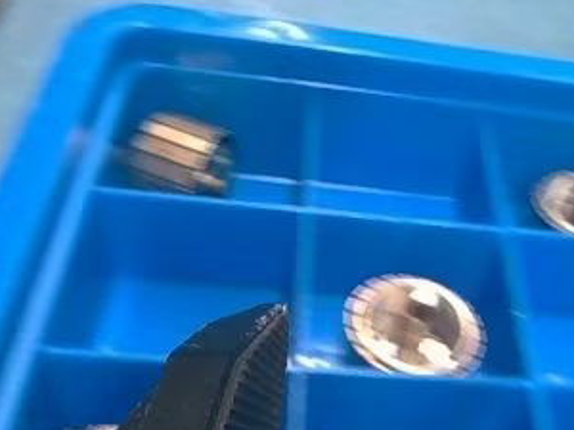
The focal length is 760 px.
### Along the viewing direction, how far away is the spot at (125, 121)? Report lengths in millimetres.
227 mm

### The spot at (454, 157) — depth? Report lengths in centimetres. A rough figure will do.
24 cm

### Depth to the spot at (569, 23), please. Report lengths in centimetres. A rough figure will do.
39 cm

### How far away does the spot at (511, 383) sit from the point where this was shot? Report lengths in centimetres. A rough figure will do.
17 cm

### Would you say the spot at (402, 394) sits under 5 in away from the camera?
no

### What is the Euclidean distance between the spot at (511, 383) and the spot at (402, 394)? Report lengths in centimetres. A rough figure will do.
3 cm

